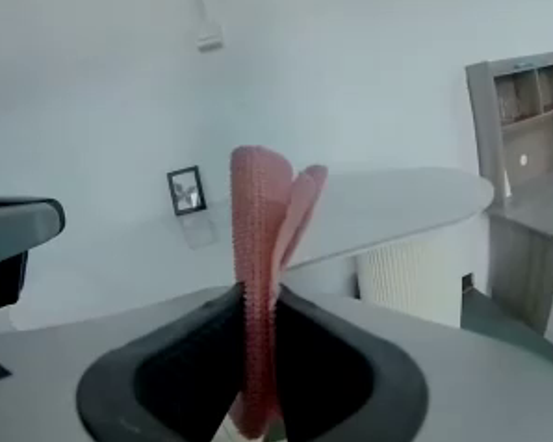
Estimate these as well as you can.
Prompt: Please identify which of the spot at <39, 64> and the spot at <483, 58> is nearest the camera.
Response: The spot at <39, 64>.

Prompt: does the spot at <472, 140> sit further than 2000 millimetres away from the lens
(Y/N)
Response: N

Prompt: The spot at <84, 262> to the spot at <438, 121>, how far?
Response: Looks like 1528 millimetres.

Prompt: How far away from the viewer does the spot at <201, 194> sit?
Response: About 952 millimetres.

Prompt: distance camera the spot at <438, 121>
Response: It's roughly 1004 millimetres from the lens.

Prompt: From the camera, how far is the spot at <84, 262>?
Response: Somewhere near 1001 millimetres.

